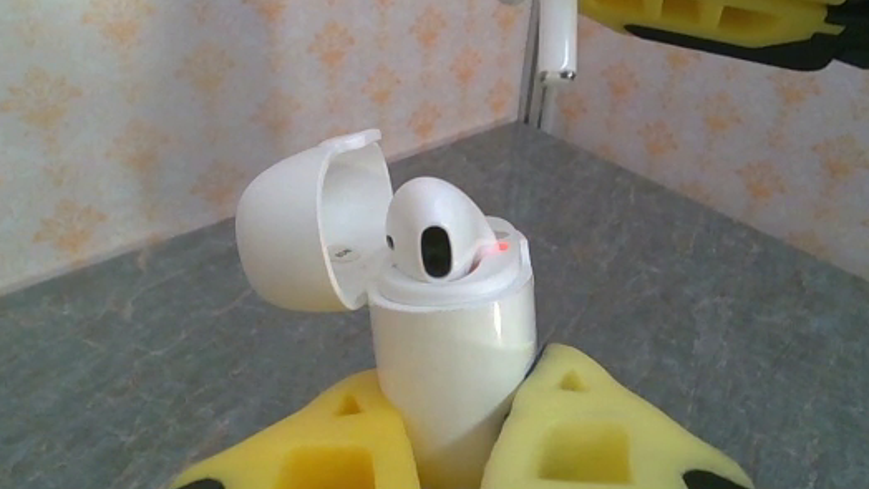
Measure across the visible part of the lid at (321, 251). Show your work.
True size ≈ 2.0 cm
Edge pixels: (301, 152), (334, 308)
Size in the image = √((334 - 301)² + (308 - 152)²) = 159 px
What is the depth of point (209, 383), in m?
0.484
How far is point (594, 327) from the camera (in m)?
0.572
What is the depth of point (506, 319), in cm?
7.5
